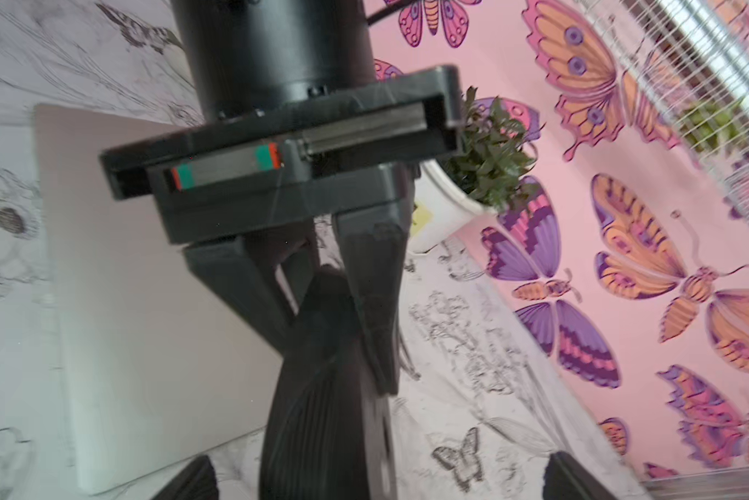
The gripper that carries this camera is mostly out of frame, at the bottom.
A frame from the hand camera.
Relative to the gripper, is the laptop on the left?
Yep.
how far till the fingertips are even with the laptop
6 inches.
